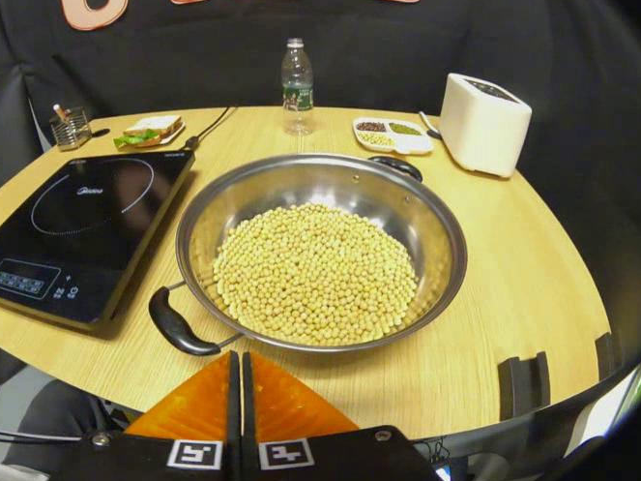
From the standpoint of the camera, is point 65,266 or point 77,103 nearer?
point 65,266

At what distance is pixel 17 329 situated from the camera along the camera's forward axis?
208 mm

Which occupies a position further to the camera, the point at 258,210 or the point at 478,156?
the point at 478,156

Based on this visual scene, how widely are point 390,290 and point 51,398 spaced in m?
0.57

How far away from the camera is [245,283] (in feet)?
0.96

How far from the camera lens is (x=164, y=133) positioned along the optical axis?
535 mm

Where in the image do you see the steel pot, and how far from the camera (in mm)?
(322, 254), 331 mm

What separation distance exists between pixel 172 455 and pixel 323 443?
1.69 inches

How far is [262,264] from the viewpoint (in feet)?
1.02

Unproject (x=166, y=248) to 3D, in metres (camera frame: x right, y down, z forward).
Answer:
(-0.182, 0.012, 0.340)

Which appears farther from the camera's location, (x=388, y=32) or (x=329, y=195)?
(x=388, y=32)

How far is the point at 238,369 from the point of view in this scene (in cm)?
12.7

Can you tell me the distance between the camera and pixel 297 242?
1.115 feet

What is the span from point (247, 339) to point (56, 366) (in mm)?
195

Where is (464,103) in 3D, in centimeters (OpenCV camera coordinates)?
(26.6, -25.1, 44.8)

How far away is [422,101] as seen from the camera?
776 millimetres

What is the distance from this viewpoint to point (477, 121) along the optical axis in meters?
0.45

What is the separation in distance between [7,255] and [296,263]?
34.8 centimetres
